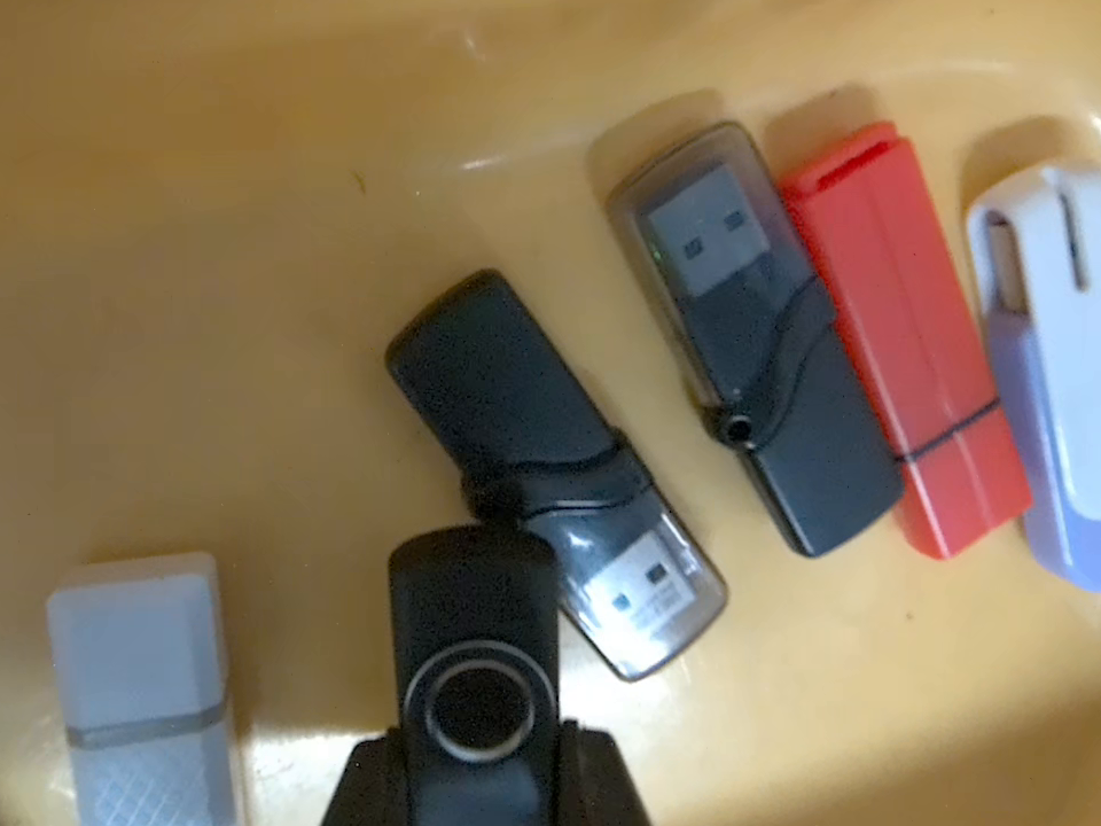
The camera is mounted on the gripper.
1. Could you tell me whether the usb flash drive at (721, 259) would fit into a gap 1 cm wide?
no
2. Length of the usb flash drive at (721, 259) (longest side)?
5.5 cm
